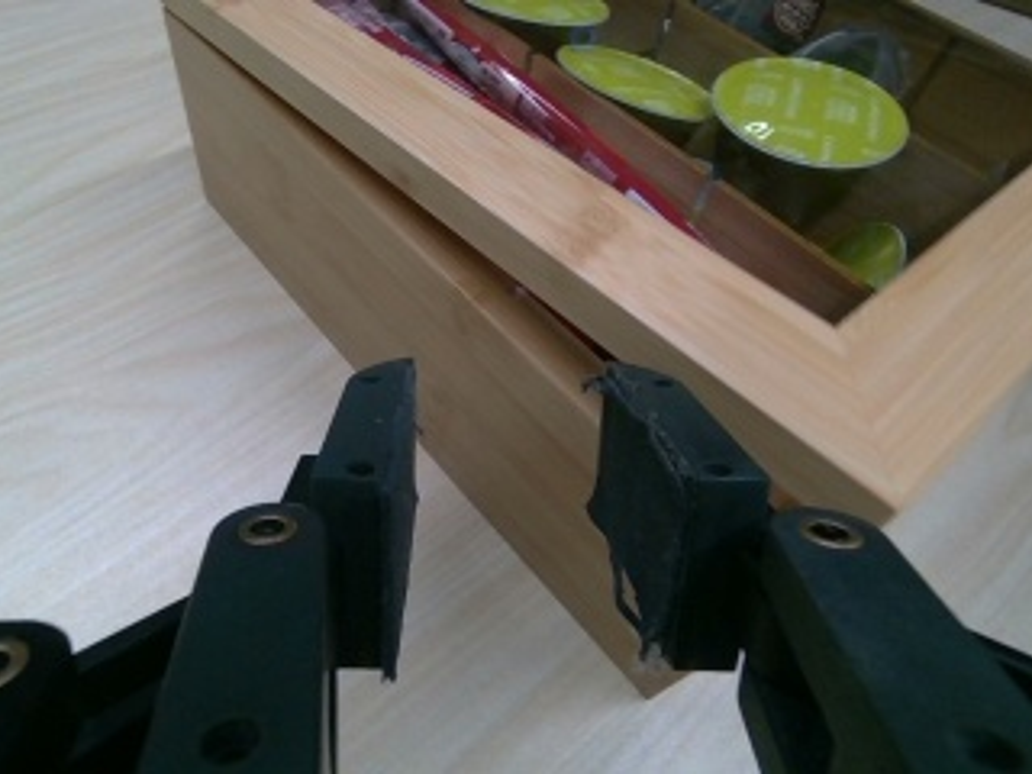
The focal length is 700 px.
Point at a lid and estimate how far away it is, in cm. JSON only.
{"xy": [811, 111], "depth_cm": 19.3}
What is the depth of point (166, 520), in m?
0.194
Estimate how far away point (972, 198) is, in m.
0.196
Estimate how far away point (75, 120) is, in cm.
29.1
